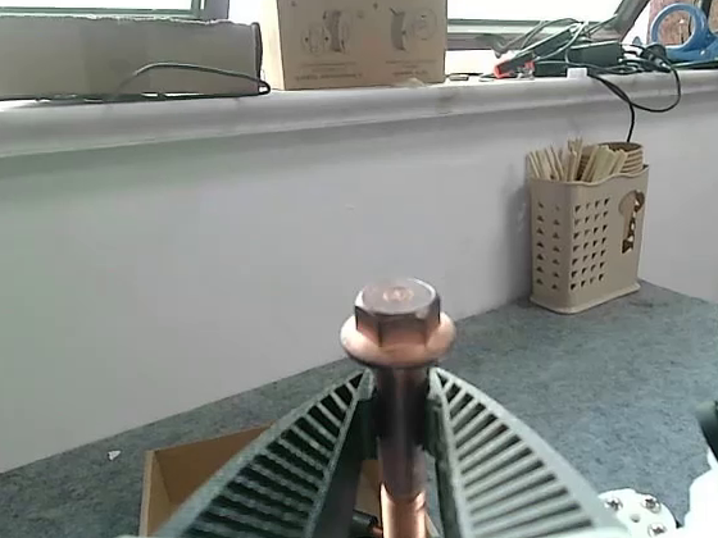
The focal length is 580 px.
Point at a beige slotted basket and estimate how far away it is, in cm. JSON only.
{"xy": [587, 224], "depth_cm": 63.3}
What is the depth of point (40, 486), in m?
0.431
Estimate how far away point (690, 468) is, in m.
0.425
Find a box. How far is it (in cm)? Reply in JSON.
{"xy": [331, 39], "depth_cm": 52.0}
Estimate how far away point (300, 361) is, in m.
0.574
